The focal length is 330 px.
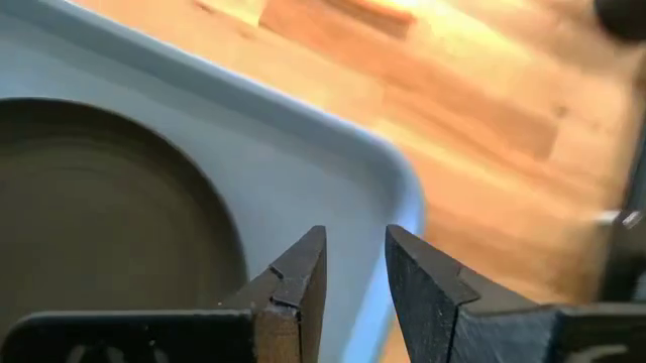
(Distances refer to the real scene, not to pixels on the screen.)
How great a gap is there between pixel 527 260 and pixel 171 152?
0.316 m

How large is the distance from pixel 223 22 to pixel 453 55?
202 millimetres

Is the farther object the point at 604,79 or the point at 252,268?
the point at 604,79

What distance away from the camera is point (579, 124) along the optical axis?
0.319 m

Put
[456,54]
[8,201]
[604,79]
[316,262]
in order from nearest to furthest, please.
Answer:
[316,262] → [8,201] → [456,54] → [604,79]

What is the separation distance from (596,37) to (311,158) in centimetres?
31.6

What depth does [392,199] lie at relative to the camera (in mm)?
274

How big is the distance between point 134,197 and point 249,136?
3.68 inches

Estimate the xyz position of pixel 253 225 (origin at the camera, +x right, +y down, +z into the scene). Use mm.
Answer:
(-58, 34, 257)

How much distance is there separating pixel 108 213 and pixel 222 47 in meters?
0.151

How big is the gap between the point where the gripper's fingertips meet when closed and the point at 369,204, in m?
0.166

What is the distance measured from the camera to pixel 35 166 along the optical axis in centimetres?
22.1

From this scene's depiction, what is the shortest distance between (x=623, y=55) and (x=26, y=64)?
0.528 m

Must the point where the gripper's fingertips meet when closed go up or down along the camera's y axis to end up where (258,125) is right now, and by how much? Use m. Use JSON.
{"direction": "up", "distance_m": 0.063}

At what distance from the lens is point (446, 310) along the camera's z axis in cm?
6.4

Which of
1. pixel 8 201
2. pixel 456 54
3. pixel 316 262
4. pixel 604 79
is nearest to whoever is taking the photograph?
pixel 316 262

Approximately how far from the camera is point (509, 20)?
1.017 feet

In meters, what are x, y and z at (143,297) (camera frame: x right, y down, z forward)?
(-0.135, 0.084, 0.237)

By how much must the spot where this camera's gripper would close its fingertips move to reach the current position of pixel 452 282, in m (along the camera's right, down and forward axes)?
(0.015, 0.002, -0.042)

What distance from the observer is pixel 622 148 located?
0.327m

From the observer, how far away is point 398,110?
28.5cm

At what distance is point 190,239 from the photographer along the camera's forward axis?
24.0 centimetres

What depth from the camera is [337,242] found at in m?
0.266

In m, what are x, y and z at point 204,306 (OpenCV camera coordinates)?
(-0.092, 0.092, 0.242)

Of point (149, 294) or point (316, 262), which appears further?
point (149, 294)

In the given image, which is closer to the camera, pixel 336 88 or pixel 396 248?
pixel 396 248

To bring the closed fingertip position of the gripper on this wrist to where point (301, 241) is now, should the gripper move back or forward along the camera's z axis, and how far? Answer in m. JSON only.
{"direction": "back", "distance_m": 0.019}
